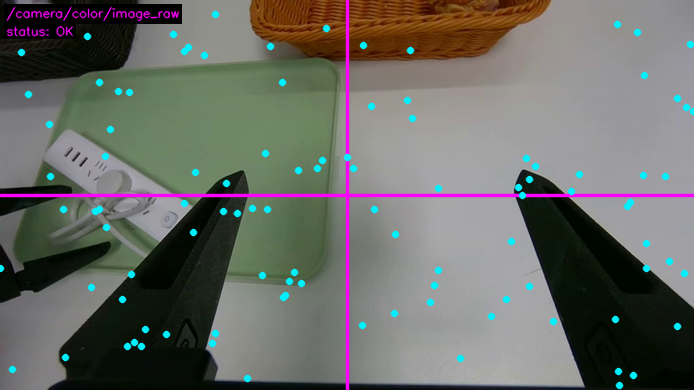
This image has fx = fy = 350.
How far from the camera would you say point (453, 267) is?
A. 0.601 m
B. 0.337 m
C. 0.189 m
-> B. 0.337 m
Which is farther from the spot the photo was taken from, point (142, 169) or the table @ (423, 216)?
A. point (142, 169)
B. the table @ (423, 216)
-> A. point (142, 169)
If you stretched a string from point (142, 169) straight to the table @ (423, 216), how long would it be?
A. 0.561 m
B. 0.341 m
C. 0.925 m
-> B. 0.341 m
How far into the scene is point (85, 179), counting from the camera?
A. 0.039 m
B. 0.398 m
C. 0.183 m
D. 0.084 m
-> B. 0.398 m
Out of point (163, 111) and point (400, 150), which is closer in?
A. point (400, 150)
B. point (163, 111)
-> A. point (400, 150)
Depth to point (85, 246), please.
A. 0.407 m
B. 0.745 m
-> A. 0.407 m
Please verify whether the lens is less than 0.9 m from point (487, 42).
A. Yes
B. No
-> A. Yes
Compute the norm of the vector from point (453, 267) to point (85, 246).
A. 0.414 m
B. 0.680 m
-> A. 0.414 m
